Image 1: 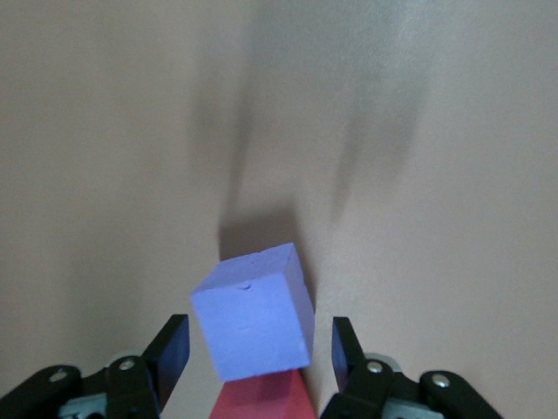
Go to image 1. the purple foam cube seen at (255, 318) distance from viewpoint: 192 millimetres
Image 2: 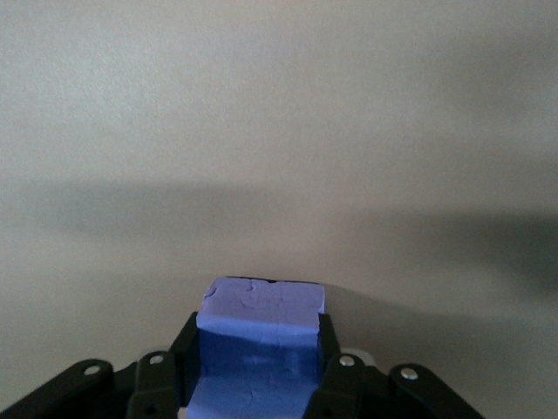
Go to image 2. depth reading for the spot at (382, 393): 106 millimetres
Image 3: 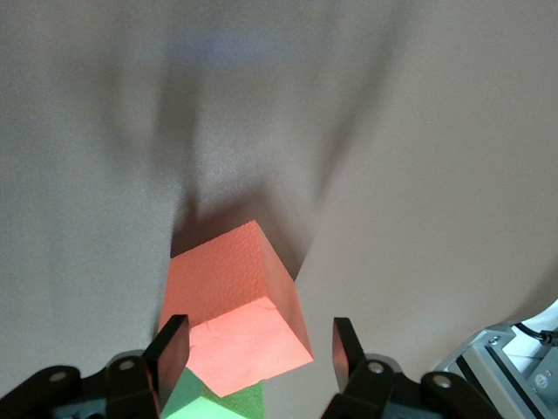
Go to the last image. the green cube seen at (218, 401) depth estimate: 200 millimetres
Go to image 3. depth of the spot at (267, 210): 196 millimetres
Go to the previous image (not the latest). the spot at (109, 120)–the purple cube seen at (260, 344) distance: 147 millimetres
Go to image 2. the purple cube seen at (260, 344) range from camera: 146 millimetres
